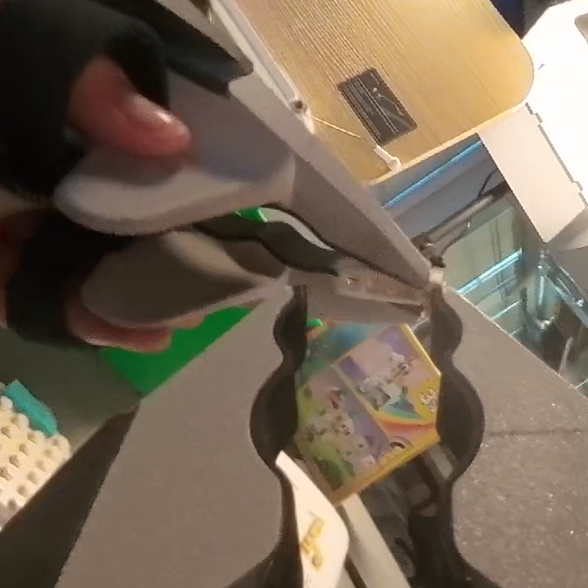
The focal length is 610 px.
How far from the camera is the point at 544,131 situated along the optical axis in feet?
2.518

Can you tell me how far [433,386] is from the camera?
0.512 metres

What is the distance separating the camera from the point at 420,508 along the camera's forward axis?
9.709 feet

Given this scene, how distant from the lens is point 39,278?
0.522 ft

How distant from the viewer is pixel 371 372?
53.3cm
